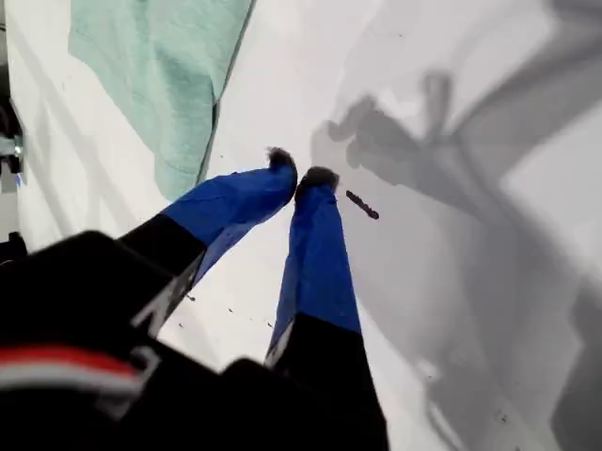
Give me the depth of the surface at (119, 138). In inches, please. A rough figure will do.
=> 12 in.
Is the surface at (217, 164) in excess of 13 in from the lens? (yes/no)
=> No.
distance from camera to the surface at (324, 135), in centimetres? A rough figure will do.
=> 17 cm.
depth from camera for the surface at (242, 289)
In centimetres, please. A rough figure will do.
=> 26 cm.
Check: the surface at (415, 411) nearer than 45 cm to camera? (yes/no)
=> Yes.
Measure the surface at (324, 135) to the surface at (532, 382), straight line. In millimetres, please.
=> 106 mm.
